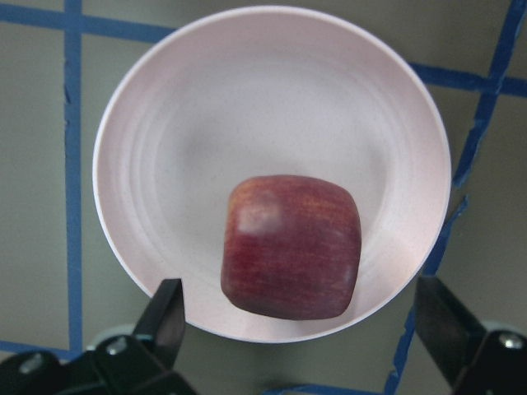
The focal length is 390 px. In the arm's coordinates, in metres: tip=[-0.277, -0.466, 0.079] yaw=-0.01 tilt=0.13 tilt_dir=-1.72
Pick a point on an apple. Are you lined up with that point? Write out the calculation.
Apple: at (291, 248)
Spot straight below the gripper: (297, 276)
Offset right in the picture ≈ -0.002 m
Offset up in the picture ≈ 0.012 m
Picture right, in the arm's axes = (cos(yaw), sin(yaw)) = (cos(-0.01), sin(-0.01)) = (1.000, -0.010)
Picture up, in the arm's axes = (-sin(yaw), cos(yaw)) = (0.010, 1.000)
Move = offset right × picture right + offset up × picture up = -0.002 × (1.000, -0.010) + 0.012 × (0.010, 1.000) = (-0.002, 0.012) m
Goal = tip + move = (-0.277, -0.466) + (-0.002, 0.012) = (-0.279, -0.454) m
Distance to move = √((-0.002)² + 0.012²) = 0.012 m
Lined up (within 0.02 m)? 0.012 < 0.02, so yes
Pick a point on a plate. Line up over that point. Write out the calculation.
Plate: at (264, 90)
Spot straight below the gripper: (297, 276)
Offset right in the picture ≈ -0.017 m
Offset up in the picture ≈ 0.075 m
Picture right, in the arm's axes = (cos(yaw), sin(yaw)) = (cos(-0.01), sin(-0.01)) = (1.000, -0.010)
Picture up, in the arm's axes = (-sin(yaw), cos(yaw)) = (0.010, 1.000)
Move = offset right × picture right + offset up × picture up = -0.017 × (1.000, -0.010) + 0.075 × (0.010, 1.000) = (-0.016, 0.075) m
Goal = tip + move = (-0.277, -0.466) + (-0.016, 0.075) = (-0.293, -0.391) m
Distance to move = √((-0.016)² + 0.075²) = 0.077 m
Lined up before moving (within 0.02 m)? 0.077 ≥ 0.02, so no
